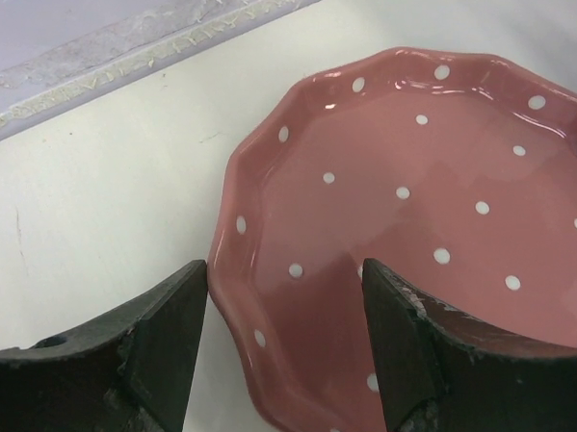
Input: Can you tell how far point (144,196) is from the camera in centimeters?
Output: About 17.9 cm.
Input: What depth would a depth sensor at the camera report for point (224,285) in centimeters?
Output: Approximately 14.1 cm.
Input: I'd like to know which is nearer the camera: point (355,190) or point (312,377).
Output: Looks like point (312,377).
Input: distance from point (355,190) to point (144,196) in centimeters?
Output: Close to 9.9 cm.
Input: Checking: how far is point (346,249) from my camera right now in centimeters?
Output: Around 15.7 cm.
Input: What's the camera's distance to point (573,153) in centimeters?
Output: Depth: 17.3 cm.
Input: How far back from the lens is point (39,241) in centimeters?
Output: It's roughly 17.0 cm from the lens.
